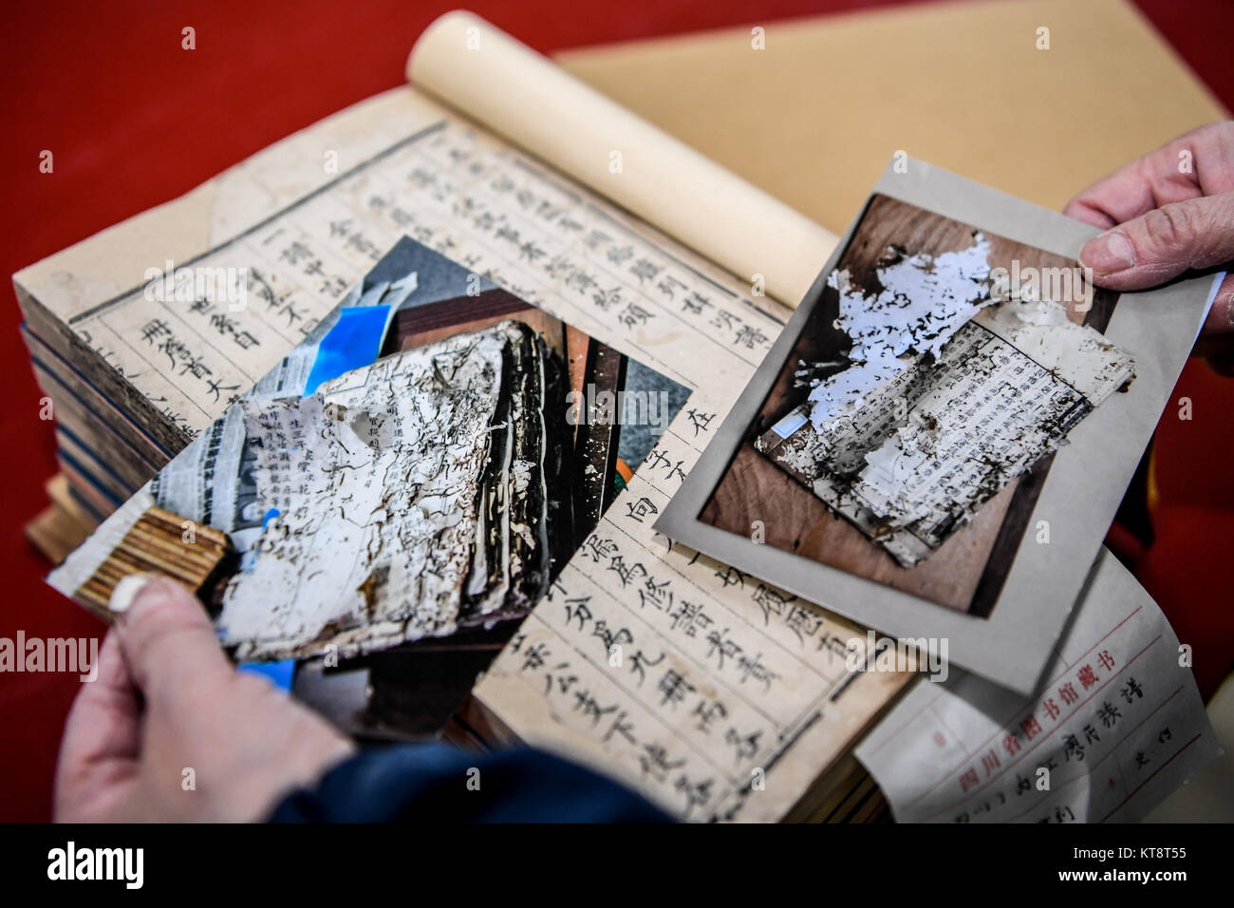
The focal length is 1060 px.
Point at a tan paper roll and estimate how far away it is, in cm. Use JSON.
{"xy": [618, 156], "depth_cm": 35.1}
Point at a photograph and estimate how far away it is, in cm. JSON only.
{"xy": [922, 406], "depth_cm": 28.7}
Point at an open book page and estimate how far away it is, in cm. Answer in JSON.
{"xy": [645, 307], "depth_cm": 32.6}
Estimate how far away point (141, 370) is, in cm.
30.6
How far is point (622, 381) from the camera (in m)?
0.307
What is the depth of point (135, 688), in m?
0.259
